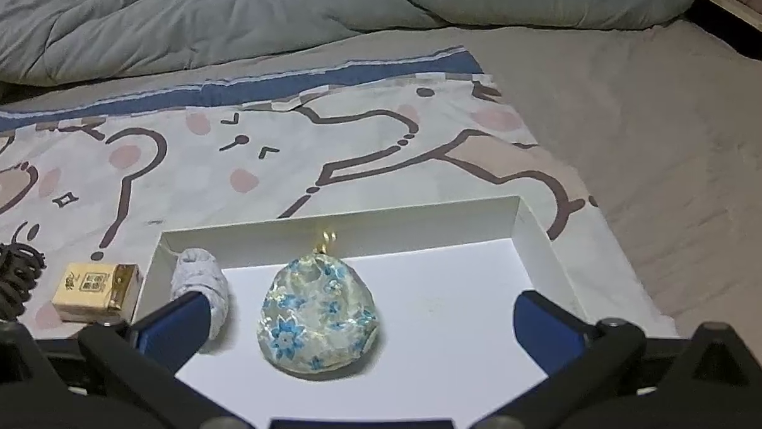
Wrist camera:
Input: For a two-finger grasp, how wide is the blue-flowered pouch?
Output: 0.091 m
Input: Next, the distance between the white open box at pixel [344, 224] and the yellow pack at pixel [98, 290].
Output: 0.222 m
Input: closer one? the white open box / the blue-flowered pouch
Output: the blue-flowered pouch
